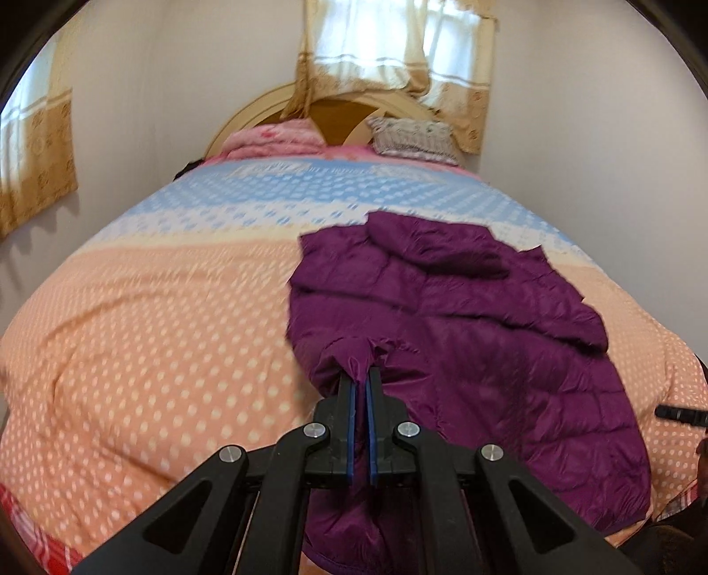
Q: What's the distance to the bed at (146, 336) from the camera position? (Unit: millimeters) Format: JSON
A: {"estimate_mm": 251}
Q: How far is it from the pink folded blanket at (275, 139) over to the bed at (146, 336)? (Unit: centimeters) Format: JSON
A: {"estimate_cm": 133.8}
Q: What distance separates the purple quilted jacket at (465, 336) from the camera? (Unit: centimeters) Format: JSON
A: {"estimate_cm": 23.9}
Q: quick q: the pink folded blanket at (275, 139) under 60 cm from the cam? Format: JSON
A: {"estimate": false}
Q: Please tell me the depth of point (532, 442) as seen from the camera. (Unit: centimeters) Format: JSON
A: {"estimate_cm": 18.4}
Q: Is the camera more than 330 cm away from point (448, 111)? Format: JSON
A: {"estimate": false}
